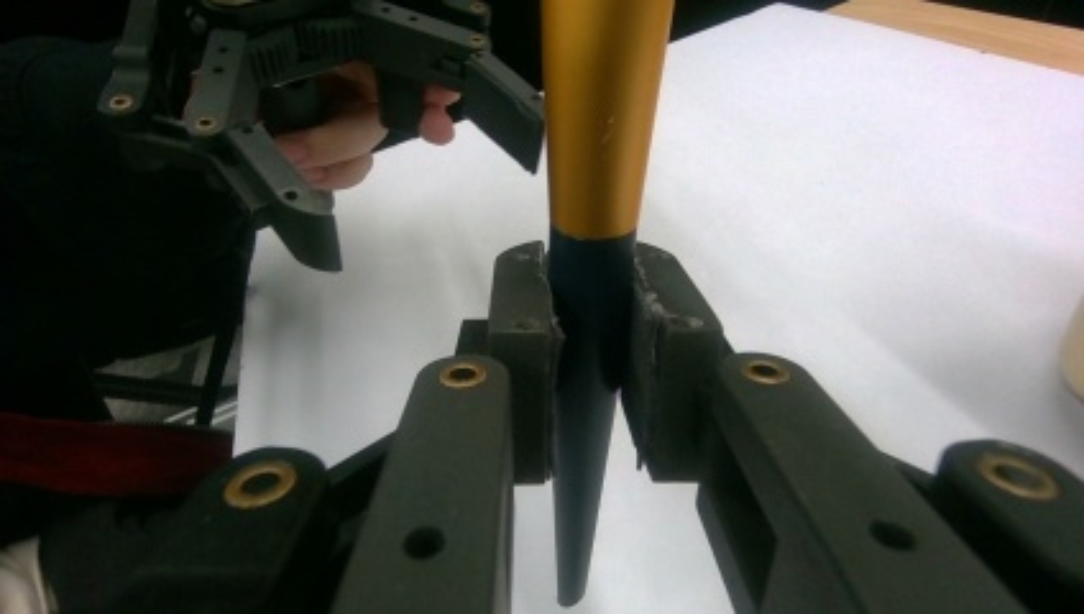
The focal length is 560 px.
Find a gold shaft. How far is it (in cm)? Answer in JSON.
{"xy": [604, 34], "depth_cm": 6.6}
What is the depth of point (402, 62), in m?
0.196
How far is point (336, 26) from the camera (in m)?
0.186
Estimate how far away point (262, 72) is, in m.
0.183
